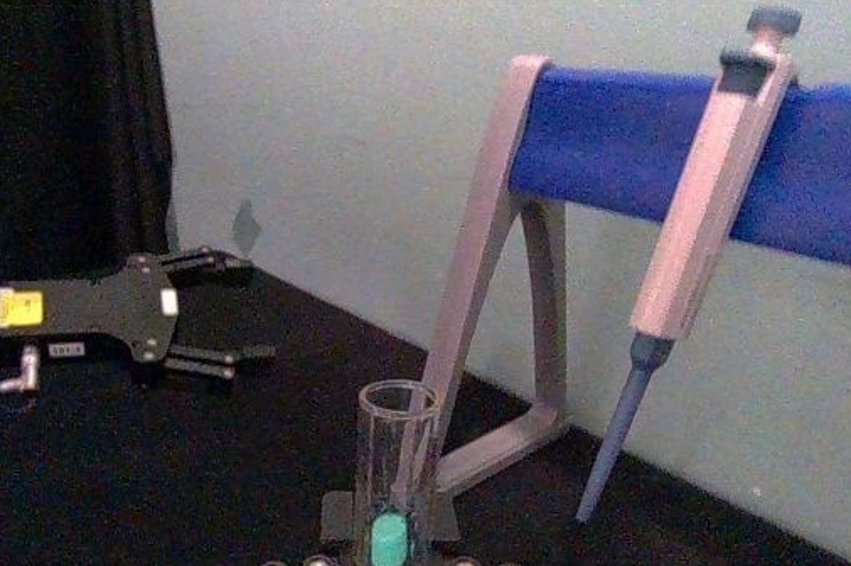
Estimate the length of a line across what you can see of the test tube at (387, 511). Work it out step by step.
Real size ≈ 1.6 cm
Opposite edges: (355, 510), (429, 514)
Size in pixels = √((429 − 355)² + (514 − 510)²) = 74 px
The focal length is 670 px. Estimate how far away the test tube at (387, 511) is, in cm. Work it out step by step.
Depth = focal length × real size ÷ size in pixels = 670 × 1.6 ÷ 74 = 14.5 cm
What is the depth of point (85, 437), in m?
0.485
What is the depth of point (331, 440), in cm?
49.4
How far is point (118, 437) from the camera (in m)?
0.486
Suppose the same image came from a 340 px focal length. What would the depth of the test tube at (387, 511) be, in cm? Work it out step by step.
Depth = focal length × real size ÷ size in pixels = 340 × 1.6 ÷ 74 = 7.4 cm
